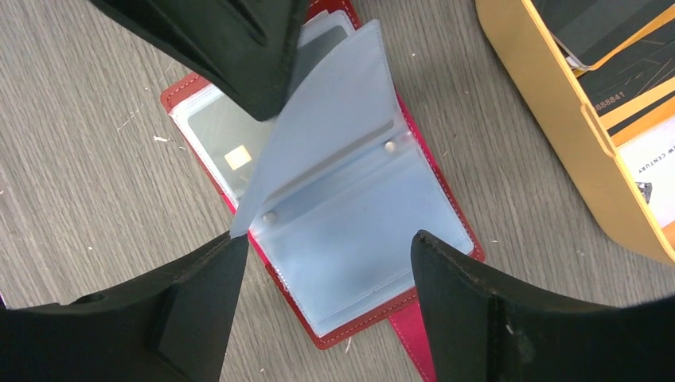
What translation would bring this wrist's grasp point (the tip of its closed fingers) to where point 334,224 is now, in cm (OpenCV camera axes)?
(0.4, -0.3, 2.4)

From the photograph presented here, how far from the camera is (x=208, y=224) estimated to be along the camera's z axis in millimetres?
183

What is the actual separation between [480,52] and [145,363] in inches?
7.25

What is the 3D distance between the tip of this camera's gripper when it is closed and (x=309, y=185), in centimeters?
3.2

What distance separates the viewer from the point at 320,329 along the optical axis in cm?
17.9

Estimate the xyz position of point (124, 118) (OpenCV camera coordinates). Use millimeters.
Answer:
(-107, -39, 175)

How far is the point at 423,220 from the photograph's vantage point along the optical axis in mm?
174

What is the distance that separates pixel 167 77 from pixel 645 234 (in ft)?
0.757

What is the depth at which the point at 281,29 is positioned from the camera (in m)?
0.104

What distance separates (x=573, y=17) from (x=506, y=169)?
7.2cm

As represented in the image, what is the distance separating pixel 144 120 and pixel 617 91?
0.740 feet

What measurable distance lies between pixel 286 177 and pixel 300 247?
0.037 metres

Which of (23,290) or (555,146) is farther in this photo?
(23,290)

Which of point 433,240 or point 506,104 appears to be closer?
point 433,240

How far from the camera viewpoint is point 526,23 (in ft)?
0.430

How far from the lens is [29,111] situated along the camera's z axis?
17.4cm

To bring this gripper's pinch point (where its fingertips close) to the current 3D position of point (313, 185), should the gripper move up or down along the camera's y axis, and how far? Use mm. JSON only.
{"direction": "up", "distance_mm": 23}

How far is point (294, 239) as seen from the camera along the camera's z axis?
0.174 metres

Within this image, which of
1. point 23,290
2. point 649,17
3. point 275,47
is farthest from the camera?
point 23,290

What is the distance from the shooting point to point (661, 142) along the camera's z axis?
0.164m

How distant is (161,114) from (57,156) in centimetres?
6.0

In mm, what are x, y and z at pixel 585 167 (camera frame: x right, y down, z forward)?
(114, -13, 154)

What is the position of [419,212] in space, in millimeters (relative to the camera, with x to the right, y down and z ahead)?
(44, 8, 174)

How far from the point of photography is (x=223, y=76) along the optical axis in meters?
0.111

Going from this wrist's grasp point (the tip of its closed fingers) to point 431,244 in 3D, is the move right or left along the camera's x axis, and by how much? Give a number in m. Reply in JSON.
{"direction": "right", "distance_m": 0.038}

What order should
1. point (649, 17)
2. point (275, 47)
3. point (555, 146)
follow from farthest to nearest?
point (555, 146), point (649, 17), point (275, 47)
